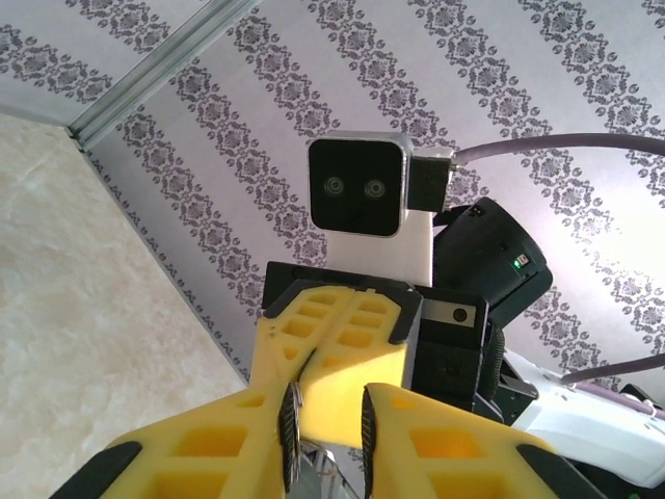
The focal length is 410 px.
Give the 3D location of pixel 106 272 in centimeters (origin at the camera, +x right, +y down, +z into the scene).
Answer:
(-29.2, 2.7, 54.1)

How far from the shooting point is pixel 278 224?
72.8 centimetres

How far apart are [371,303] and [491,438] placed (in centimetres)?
9.0

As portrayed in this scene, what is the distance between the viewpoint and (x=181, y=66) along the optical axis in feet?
2.347

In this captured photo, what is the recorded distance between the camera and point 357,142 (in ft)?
0.559

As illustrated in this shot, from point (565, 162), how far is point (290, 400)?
0.713 metres

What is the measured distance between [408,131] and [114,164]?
1.766ft

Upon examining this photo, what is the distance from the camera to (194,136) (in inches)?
28.78

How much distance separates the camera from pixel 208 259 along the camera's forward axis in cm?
75.2

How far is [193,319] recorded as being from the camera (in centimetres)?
65.7

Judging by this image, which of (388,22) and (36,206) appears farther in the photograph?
(388,22)

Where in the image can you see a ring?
(298, 424)

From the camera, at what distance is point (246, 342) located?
760 mm

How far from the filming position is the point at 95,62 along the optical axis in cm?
63.5

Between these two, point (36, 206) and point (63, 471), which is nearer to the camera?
point (63, 471)

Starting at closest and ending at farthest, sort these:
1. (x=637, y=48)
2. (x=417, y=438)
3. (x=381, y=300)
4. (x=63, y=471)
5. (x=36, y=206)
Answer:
(x=417, y=438), (x=381, y=300), (x=63, y=471), (x=36, y=206), (x=637, y=48)

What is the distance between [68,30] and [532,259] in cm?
64.9

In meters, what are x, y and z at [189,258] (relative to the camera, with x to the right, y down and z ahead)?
(-0.252, 0.010, 0.757)
